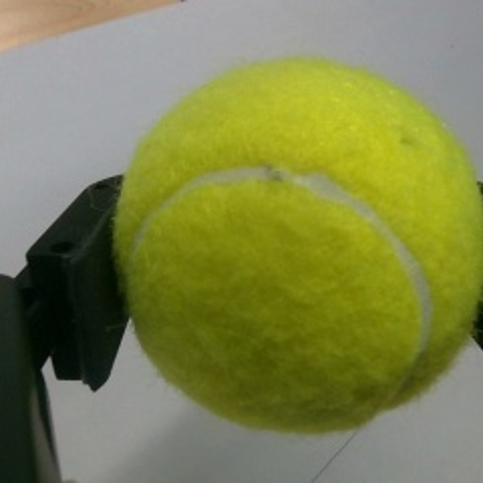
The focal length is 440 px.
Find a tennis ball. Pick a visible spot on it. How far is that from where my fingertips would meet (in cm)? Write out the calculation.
Where the fingertips would meet: pixel (276, 222), depth ≈ 10.8 cm
Tennis ball: pixel (300, 230), depth ≈ 6.2 cm
Ahead = object depth - fingertip depth = 6.2 - 10.8 = -4.6 cm
Right of the fingertips ≈ 0.1 cm
Down from the fingertips ≈ 0.3 cm
Total distance = √(ahead² + right² + down²) = √((-4.6)² + 0.1² + 0.3²) = 4.6 cm
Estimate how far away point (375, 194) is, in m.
0.06
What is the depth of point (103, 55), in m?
0.28
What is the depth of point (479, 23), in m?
0.43
